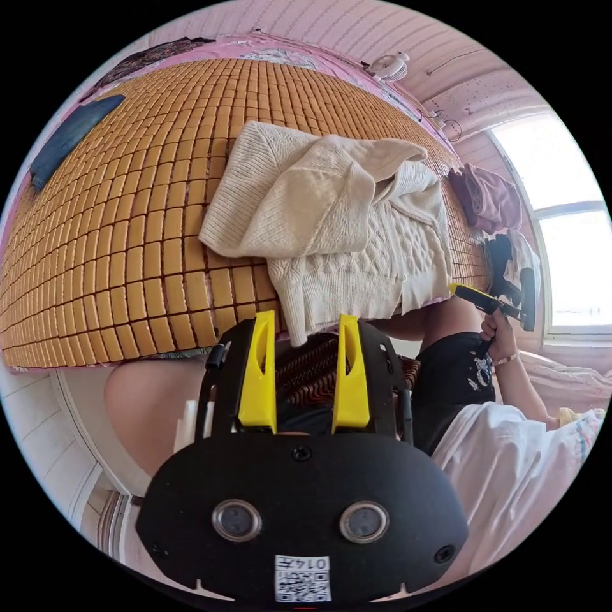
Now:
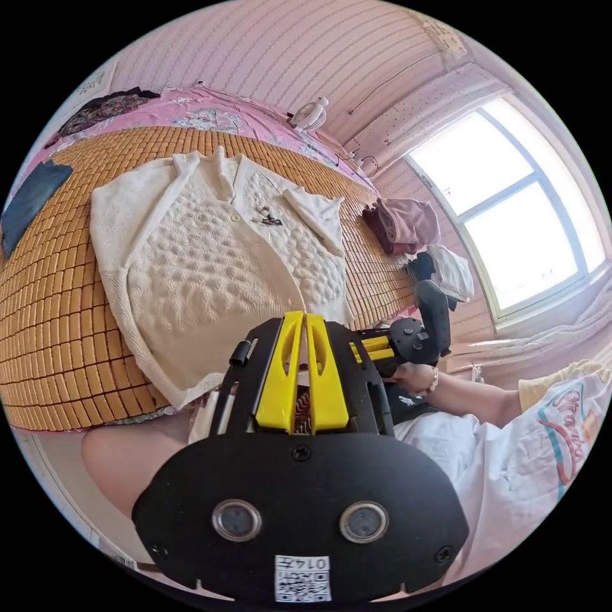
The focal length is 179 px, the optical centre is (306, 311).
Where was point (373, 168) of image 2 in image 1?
[454, 133]
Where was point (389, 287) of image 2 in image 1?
[468, 260]
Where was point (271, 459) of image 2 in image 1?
on the gripper
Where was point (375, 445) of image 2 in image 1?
on the gripper
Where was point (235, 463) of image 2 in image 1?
on the gripper
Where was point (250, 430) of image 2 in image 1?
on the gripper
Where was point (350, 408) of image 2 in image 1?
on the gripper
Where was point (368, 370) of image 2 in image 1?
on the gripper
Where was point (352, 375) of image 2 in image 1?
on the gripper
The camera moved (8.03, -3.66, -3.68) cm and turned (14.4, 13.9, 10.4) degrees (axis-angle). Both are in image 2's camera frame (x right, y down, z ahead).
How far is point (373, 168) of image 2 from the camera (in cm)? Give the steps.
In image 1: (454, 133)
Lens distortion: too large to triangulate
Estimated depth: about 143.5 cm
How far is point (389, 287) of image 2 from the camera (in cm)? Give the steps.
In image 1: (468, 260)
Lens distortion: too large to triangulate
Estimated depth: about 65.8 cm
